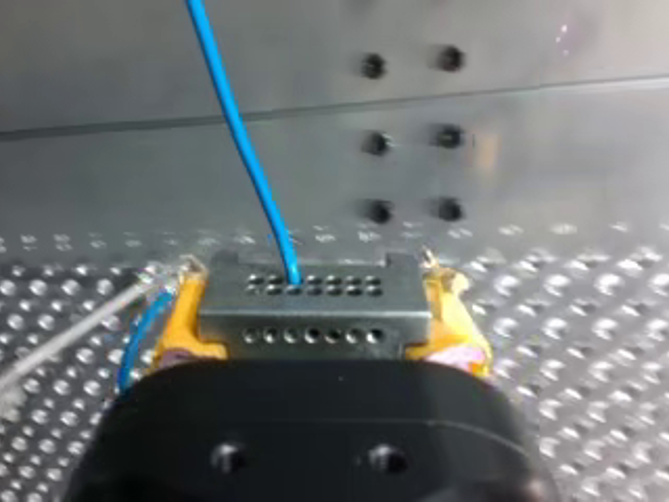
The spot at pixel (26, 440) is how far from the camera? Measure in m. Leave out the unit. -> 0.395
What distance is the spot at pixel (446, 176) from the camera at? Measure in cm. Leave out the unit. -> 28.5
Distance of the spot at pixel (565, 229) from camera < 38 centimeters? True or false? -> True.
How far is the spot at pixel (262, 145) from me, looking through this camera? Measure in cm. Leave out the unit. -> 30.2
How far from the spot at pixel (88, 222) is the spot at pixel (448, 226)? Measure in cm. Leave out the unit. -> 19.1
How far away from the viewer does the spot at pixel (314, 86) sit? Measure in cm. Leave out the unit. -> 28.7
